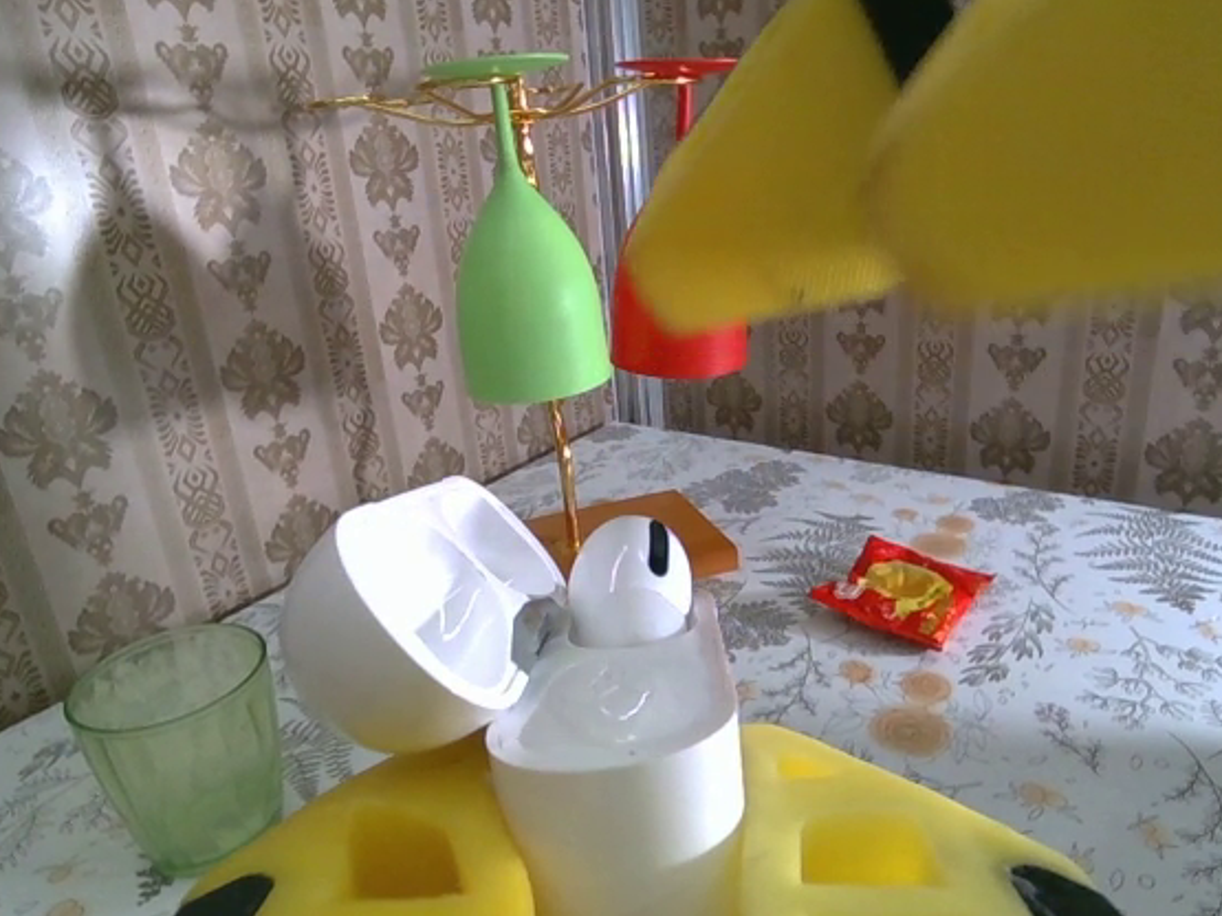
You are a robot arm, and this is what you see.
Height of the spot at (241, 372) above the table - 161 millimetres
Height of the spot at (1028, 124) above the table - 301 millimetres
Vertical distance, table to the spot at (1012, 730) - 0 millimetres
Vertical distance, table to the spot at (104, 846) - 0 millimetres
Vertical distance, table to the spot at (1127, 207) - 295 millimetres
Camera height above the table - 303 millimetres
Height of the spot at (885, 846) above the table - 246 millimetres
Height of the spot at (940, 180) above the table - 297 millimetres
